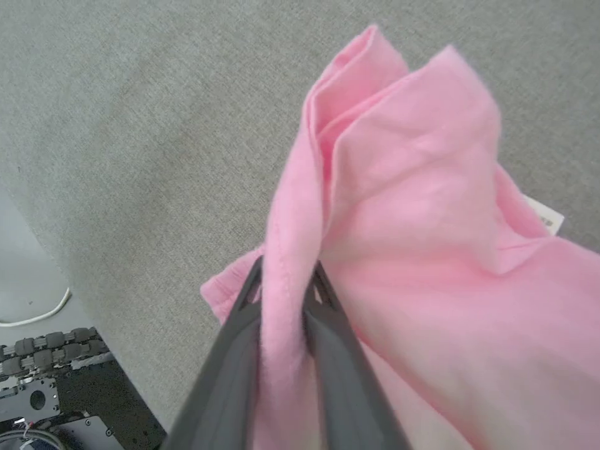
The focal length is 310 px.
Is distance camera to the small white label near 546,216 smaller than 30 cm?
yes

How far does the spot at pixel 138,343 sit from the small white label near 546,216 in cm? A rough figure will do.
My estimate is 22 cm.

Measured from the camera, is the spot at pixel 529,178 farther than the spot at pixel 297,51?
no

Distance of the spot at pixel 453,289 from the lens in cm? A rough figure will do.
It's 13 cm away.

